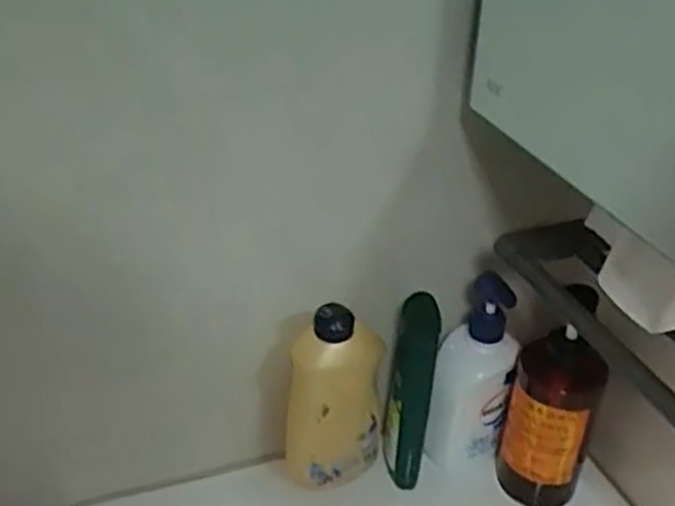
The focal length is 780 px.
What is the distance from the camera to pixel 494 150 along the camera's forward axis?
62.4cm

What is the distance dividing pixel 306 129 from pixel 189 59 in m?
0.108

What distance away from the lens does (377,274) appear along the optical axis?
67.7 centimetres

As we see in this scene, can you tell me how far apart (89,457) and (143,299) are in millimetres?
202

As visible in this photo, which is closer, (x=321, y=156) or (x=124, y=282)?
(x=321, y=156)

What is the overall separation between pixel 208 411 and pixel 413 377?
206mm

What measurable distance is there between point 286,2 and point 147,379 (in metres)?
0.472

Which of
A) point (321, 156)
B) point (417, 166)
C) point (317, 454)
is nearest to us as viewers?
point (321, 156)

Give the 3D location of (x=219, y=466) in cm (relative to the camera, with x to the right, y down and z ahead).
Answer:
(-11.5, 20.8, 75.7)

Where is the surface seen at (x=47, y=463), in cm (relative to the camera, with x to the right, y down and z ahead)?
(-28.1, 20.4, 74.5)

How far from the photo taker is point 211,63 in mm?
402

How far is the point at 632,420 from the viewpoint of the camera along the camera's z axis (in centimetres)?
72.4

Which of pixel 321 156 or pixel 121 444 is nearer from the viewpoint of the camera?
pixel 321 156

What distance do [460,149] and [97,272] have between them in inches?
12.17

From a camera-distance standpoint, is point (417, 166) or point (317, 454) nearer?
point (417, 166)

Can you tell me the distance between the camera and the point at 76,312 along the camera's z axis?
0.664m

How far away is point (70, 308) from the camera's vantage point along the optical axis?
0.663 meters

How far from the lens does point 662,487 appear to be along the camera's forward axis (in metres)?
0.726

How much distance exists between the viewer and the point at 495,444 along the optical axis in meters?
0.733

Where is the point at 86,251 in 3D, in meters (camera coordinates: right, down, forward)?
(-0.201, -0.001, 0.619)

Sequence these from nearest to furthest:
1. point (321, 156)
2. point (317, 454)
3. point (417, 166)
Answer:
point (321, 156), point (417, 166), point (317, 454)

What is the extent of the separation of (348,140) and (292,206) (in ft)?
0.280

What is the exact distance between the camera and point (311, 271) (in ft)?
2.157
